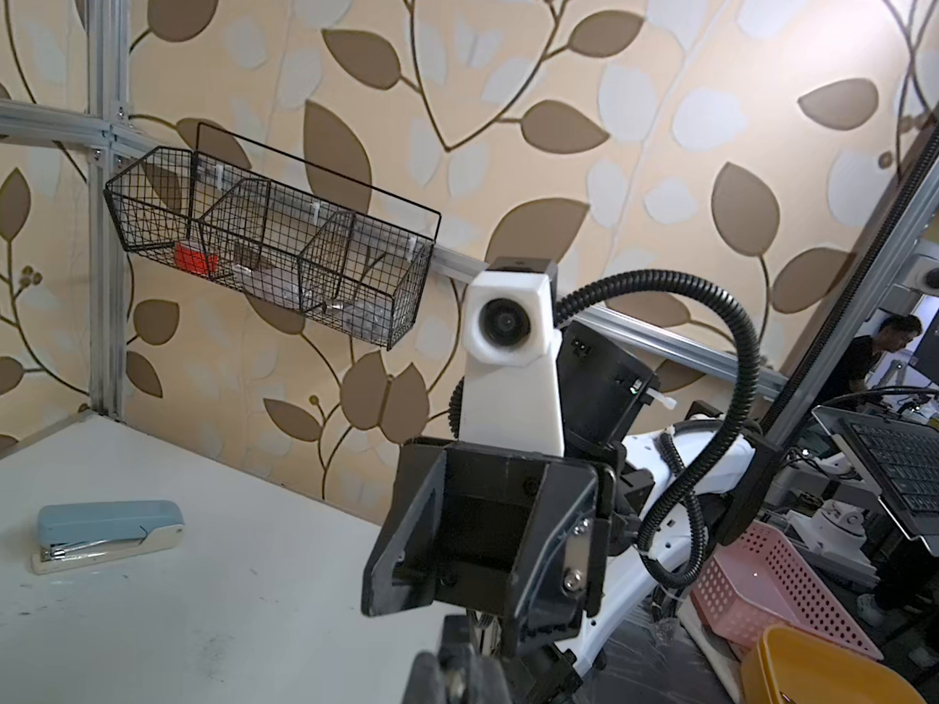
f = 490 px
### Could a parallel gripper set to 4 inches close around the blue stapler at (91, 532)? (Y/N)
Y

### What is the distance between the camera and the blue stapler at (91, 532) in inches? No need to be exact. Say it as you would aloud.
Twenty-two inches

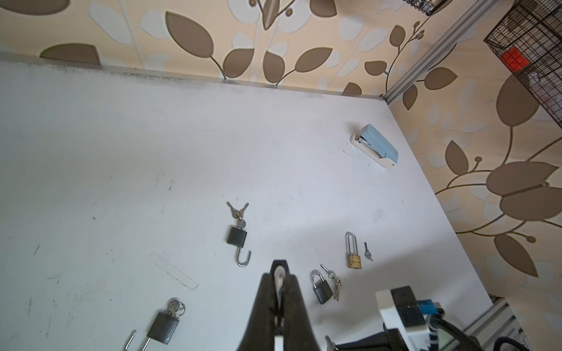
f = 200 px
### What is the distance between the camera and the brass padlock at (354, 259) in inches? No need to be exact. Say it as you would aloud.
Seventeen inches

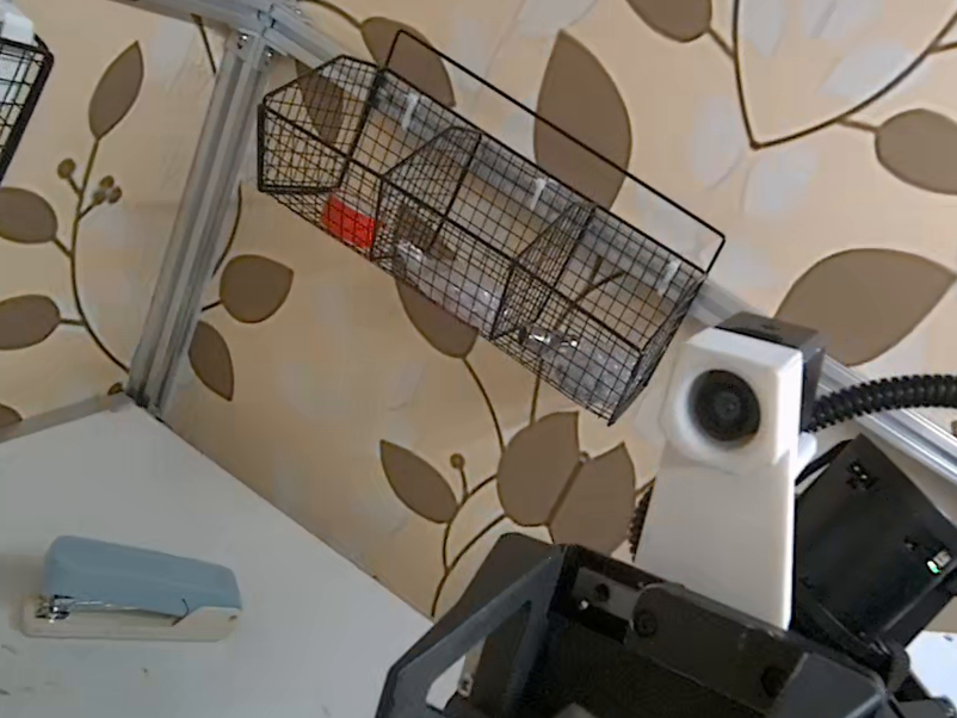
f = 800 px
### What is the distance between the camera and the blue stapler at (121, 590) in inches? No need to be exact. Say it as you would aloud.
Twenty-four inches

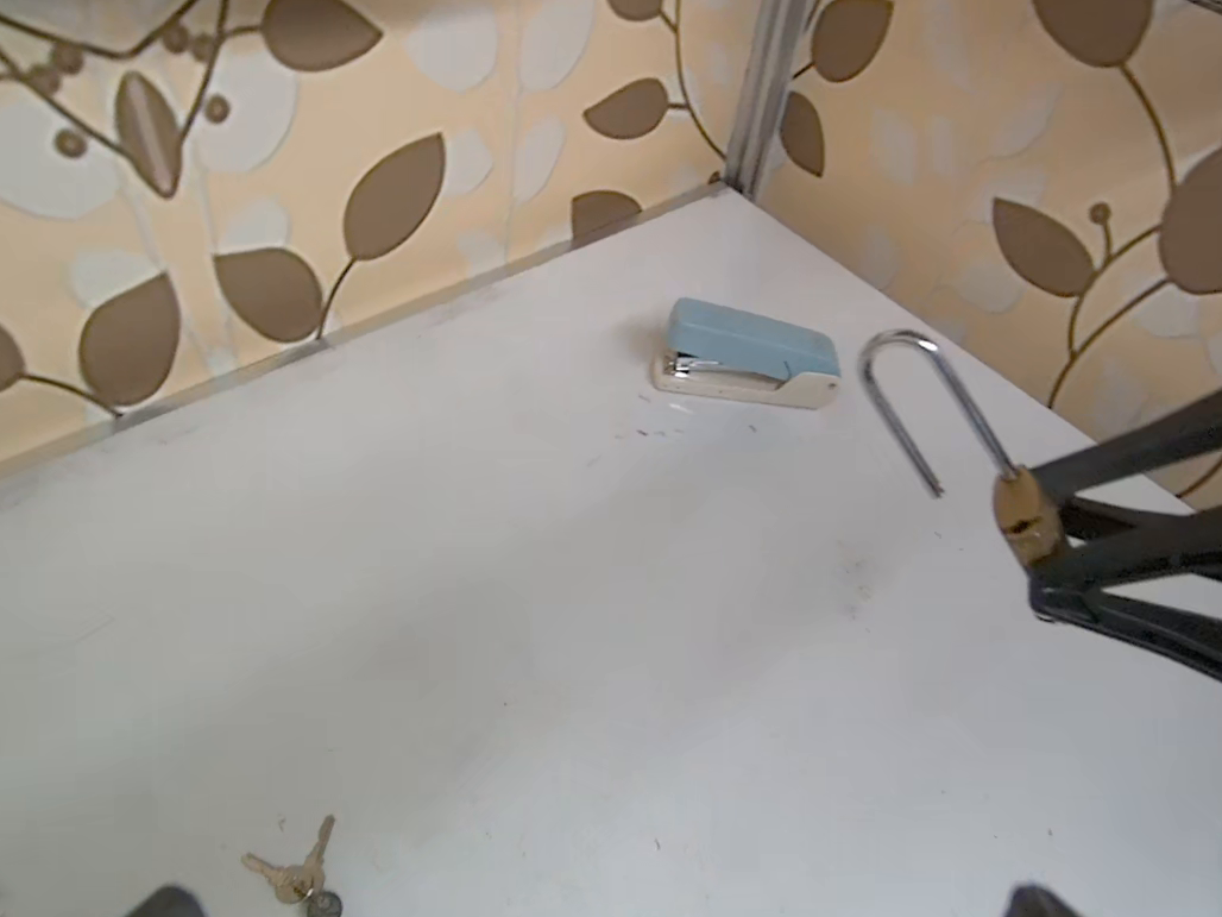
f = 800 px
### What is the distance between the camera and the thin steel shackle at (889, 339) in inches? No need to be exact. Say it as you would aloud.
Twenty-nine inches

